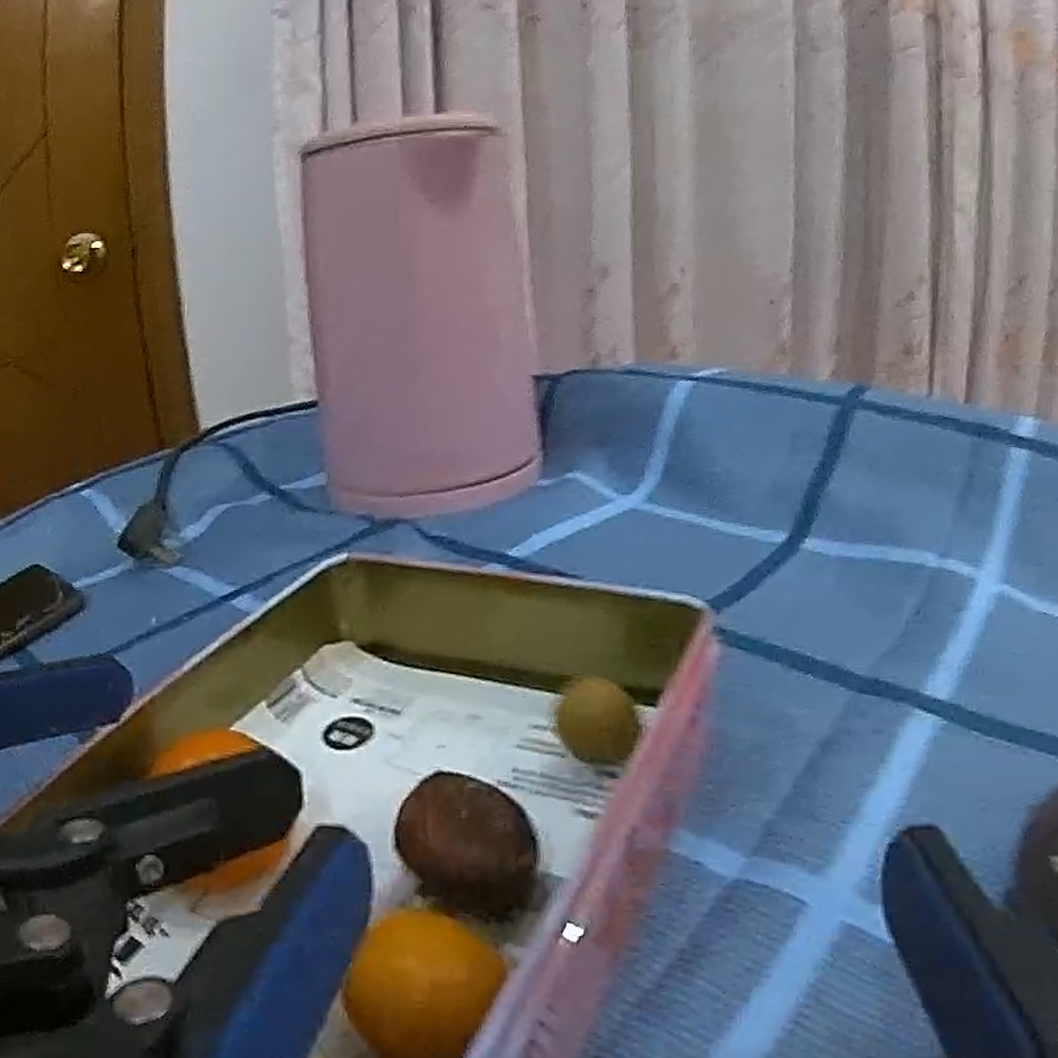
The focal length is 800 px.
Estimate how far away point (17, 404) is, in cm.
83.8
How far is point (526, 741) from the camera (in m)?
0.263
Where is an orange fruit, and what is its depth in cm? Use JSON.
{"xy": [422, 981], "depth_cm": 14.6}
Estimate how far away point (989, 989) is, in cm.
7.6
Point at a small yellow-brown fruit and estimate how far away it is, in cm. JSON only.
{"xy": [597, 721], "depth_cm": 24.1}
